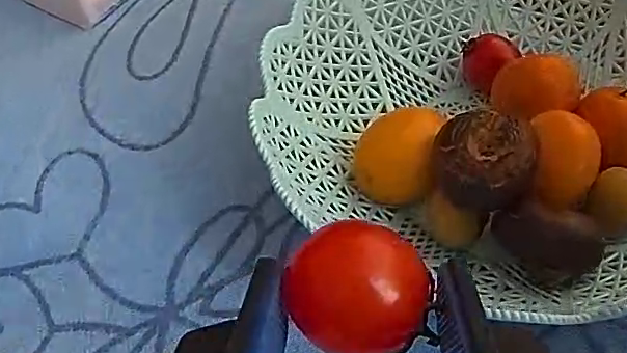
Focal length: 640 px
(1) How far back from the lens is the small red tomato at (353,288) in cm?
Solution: Approximately 11.0 cm.
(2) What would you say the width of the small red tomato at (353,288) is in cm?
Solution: Approximately 2.7 cm.
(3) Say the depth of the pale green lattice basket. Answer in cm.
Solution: Approximately 31.0 cm.
